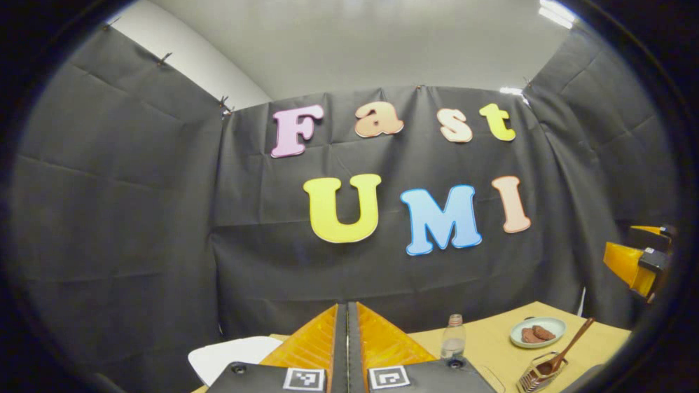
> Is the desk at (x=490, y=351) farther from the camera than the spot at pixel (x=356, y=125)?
No.
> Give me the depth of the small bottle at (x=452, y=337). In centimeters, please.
39.4
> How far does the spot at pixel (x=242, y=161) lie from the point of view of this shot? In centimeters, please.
118.7
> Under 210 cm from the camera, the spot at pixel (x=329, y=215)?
Yes.
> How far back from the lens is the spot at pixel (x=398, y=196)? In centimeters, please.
99.6
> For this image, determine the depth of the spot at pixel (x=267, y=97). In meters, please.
3.112
